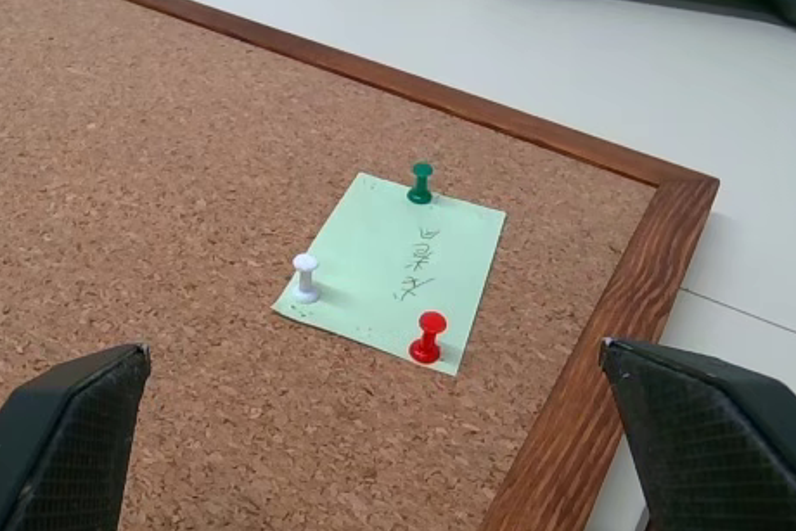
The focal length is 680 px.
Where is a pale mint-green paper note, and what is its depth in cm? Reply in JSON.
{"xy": [398, 260], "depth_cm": 19.9}
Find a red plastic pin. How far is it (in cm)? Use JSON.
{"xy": [426, 350], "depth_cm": 17.2}
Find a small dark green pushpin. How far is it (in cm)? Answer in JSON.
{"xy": [417, 194], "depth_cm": 22.4}
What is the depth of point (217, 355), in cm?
16.8
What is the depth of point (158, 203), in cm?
21.2
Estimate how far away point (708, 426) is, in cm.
7.6
